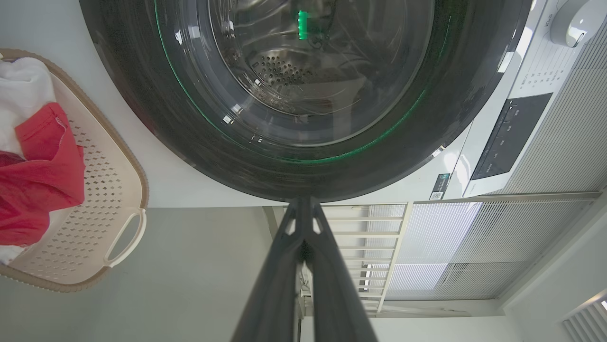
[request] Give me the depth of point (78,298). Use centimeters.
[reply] 43.2 centimeters or so.
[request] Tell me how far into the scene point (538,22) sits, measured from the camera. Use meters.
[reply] Approximately 0.269 meters.
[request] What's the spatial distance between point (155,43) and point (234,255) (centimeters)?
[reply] Around 109.3 centimeters, point to point.
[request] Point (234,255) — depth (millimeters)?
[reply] Maybe 1203 millimeters.
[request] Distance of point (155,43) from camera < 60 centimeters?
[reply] yep
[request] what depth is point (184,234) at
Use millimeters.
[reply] Somewhere near 800 millimeters.
